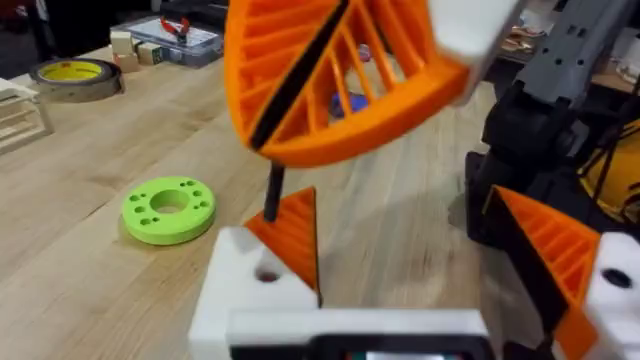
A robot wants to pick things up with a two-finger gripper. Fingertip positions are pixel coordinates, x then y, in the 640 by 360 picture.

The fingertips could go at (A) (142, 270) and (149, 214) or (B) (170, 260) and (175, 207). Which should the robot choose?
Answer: B

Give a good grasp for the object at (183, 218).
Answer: [[120, 207], [172, 211]]

